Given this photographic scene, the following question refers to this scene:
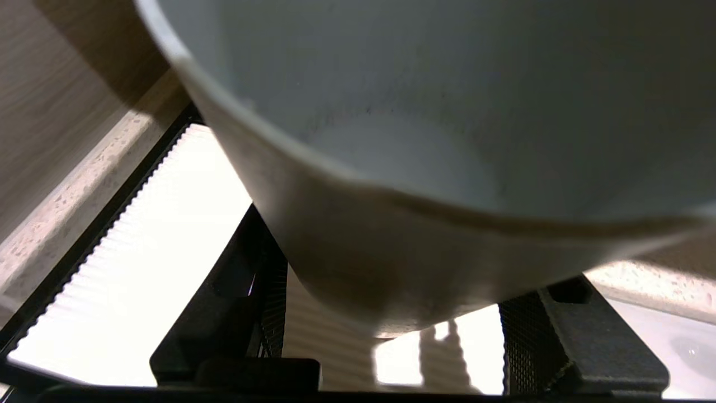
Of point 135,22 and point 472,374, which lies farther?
point 135,22

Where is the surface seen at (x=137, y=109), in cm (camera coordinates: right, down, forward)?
(-16.1, -7.2, 26.3)

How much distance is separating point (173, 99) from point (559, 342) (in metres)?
0.292

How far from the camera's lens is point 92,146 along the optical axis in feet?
0.786

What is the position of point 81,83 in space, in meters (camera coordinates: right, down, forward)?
(-0.171, -0.077, 0.223)

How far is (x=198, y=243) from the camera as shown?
0.177 metres

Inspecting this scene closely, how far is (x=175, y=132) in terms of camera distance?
0.711 feet

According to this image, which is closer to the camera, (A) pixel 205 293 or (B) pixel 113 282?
(A) pixel 205 293

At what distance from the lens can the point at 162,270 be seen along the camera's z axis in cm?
16.8

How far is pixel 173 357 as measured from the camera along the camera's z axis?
0.230ft

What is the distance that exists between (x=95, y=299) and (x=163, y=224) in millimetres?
43

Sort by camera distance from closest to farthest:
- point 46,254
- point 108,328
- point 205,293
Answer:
point 205,293
point 108,328
point 46,254

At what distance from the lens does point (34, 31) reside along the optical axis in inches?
7.60

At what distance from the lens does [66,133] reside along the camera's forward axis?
0.221 metres

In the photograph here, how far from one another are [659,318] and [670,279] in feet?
0.096

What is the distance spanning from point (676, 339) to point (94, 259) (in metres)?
0.361

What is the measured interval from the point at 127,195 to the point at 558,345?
20.1 cm

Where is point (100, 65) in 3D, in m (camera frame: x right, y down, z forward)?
(-0.166, -0.092, 0.232)

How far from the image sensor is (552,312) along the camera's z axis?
0.081 meters

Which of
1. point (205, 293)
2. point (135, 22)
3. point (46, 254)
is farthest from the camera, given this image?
point (135, 22)

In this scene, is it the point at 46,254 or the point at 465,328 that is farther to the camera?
the point at 46,254

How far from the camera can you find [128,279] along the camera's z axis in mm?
164

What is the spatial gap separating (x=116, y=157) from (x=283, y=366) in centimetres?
23.6
